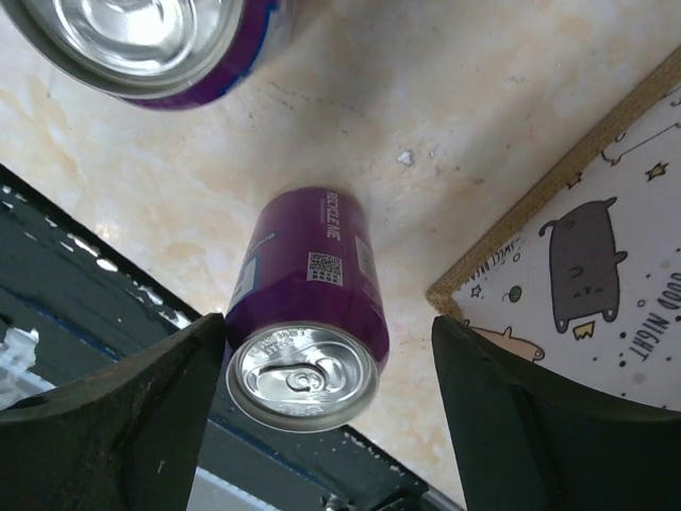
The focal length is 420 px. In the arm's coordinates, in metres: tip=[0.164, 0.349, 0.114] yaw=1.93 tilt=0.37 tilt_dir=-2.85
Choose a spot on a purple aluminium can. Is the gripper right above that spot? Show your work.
Purple aluminium can: at (309, 346)
Going straight down, the gripper lands at: (330, 315)
Error right in the image ≈ -0.007 m
Error up in the image ≈ -0.002 m
Image right, in the arm's axes = (cos(yaw), sin(yaw)) = (cos(1.93), sin(1.93)) = (-0.352, 0.936)
Image up, in the arm's axes = (-sin(yaw), cos(yaw)) = (-0.936, -0.352)
Move = error right · image right + error up · image up = -0.007 · (-0.352, 0.936) + (-0.002) · (-0.936, -0.352) = (0.004, -0.006) m
Target = tip + move = (0.164, 0.349) + (0.004, -0.006) = (0.168, 0.343) m
Distance to move = √(0.004² + (-0.006)²) = 0.007 m
Lined up (within 0.02 m)? 0.007 < 0.02, so yes
